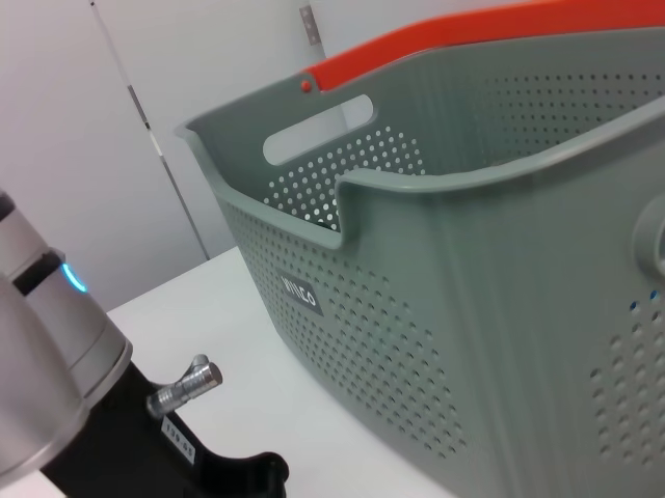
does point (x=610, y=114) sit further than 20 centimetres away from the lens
Yes

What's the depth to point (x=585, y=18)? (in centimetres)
Around 41.9 centimetres

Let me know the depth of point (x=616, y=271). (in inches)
Around 8.9 inches

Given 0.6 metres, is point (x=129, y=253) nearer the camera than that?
No

